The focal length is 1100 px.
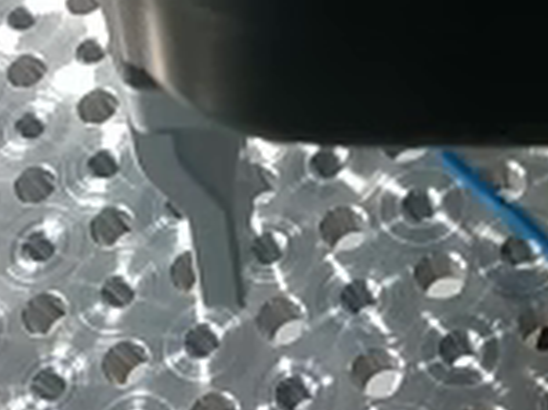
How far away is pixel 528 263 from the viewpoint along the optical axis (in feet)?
0.60

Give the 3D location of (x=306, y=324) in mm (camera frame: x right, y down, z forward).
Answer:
(6, 21, 189)

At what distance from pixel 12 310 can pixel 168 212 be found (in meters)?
0.03

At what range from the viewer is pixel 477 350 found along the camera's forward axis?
17.9 cm

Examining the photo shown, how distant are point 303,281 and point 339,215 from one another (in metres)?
0.01

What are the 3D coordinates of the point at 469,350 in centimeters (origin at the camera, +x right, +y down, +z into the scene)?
(3.2, 2.4, 17.9)

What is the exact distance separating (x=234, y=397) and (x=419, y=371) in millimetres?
32

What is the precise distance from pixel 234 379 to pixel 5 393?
0.140 feet

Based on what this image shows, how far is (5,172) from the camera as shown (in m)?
0.22

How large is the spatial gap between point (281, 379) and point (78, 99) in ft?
0.25

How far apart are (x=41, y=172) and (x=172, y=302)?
43 mm

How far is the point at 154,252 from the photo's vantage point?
8.09 inches

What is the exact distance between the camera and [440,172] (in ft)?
0.64

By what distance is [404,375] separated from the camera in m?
0.18

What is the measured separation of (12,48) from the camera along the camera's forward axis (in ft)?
0.79

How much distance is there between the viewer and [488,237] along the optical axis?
0.19 metres

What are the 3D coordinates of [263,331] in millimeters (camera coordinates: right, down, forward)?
(-2, 22, 191)

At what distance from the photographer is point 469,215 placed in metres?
0.19
